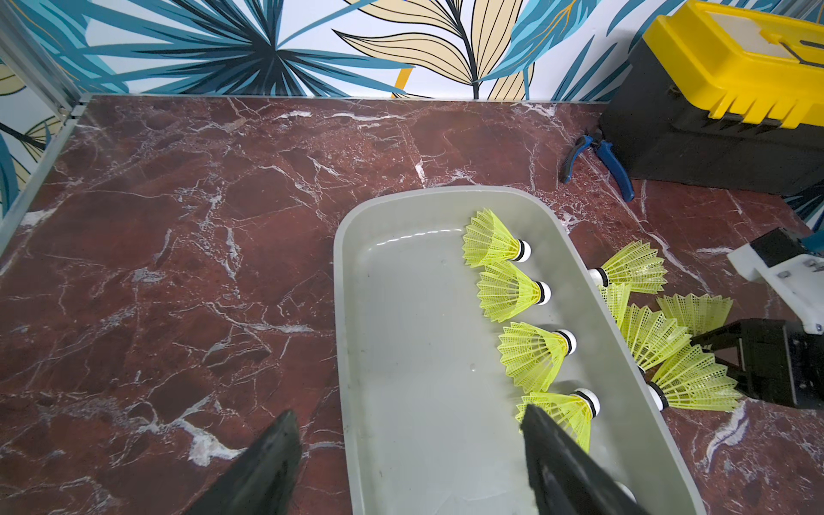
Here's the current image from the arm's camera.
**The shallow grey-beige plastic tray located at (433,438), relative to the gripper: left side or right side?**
right

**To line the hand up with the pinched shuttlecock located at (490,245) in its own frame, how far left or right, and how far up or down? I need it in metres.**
right 0.089 m, down 0.048 m

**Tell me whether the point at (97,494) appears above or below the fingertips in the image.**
below

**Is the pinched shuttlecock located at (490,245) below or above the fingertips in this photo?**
above

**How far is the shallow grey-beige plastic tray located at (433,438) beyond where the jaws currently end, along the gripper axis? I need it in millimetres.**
105 mm

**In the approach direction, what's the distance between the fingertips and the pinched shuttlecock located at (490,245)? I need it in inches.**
9.1 in

